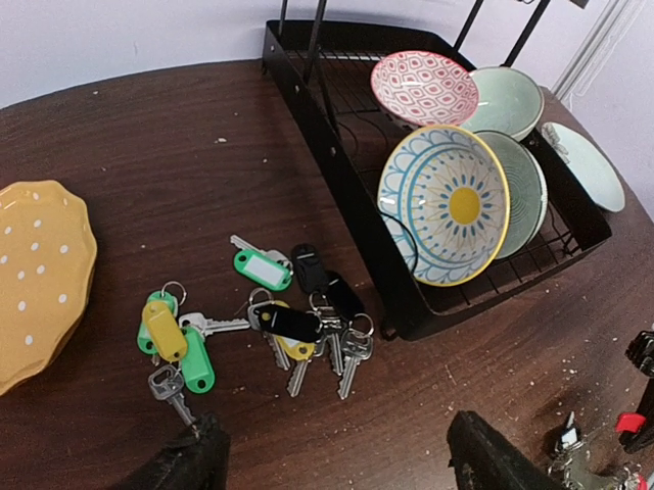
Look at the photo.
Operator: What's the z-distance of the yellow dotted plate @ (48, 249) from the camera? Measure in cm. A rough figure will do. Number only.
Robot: 22
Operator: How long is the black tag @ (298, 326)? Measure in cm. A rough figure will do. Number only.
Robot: 5
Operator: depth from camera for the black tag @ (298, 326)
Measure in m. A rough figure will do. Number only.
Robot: 0.24
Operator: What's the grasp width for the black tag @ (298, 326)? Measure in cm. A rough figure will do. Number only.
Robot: 2
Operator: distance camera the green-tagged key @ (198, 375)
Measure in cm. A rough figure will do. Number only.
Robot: 21
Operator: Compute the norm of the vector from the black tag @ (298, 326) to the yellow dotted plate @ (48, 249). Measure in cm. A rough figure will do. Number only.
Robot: 22
